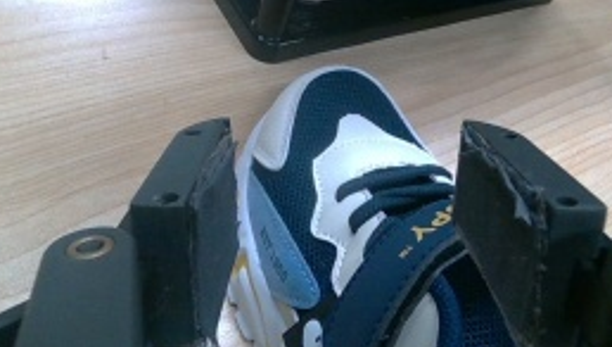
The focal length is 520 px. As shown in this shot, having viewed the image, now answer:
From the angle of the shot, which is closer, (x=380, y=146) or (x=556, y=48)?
(x=380, y=146)

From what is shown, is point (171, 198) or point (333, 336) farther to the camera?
point (333, 336)

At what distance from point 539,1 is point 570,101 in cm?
9.6

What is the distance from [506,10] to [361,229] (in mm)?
279

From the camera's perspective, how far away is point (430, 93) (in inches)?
11.72

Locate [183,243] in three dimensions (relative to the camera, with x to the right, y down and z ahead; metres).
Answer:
(-0.018, 0.010, 0.077)

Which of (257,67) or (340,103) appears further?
(257,67)

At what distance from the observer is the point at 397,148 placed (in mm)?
196

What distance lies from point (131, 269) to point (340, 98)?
0.151 m

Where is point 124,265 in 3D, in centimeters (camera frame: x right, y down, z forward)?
(-2.5, 1.2, 7.0)

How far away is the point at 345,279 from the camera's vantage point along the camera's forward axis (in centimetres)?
15.1

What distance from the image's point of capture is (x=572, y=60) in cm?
36.0

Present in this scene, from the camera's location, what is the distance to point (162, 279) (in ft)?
0.260

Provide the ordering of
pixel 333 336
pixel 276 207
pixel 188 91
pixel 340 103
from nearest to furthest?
pixel 333 336
pixel 276 207
pixel 340 103
pixel 188 91

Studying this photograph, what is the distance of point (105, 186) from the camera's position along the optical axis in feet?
0.695

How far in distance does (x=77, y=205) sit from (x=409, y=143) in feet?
0.438

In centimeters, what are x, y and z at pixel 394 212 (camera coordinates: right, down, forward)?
(2.8, 1.2, 16.4)

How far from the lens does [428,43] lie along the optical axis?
322 mm

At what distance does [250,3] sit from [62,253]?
0.754 ft

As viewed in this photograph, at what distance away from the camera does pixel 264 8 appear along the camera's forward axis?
0.256 meters

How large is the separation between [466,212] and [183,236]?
5.8 cm

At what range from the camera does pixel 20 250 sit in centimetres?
18.9

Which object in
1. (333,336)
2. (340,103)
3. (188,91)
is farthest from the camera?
(188,91)
